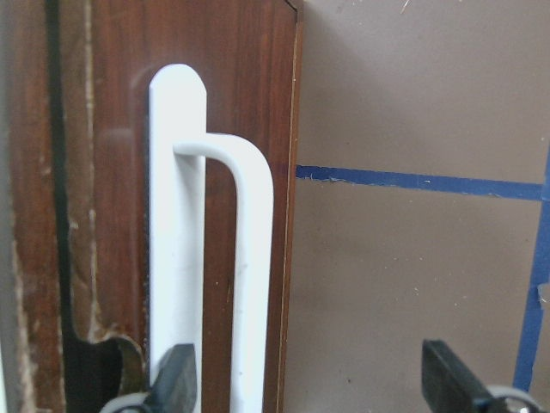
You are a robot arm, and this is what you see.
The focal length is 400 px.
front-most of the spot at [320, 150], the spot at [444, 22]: spot at [444, 22]
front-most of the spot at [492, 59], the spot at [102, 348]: spot at [102, 348]
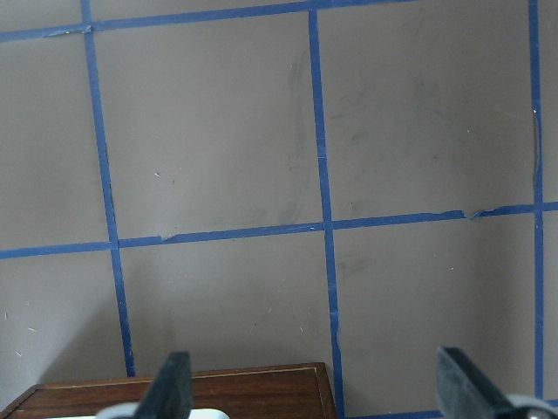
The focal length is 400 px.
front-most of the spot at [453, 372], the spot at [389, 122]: spot at [453, 372]
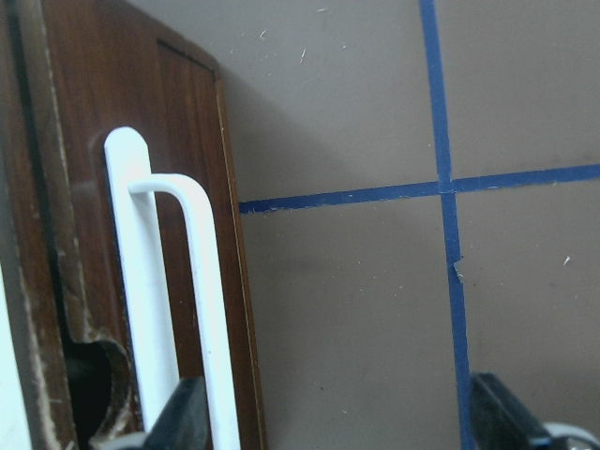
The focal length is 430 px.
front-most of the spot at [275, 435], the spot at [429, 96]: spot at [429, 96]
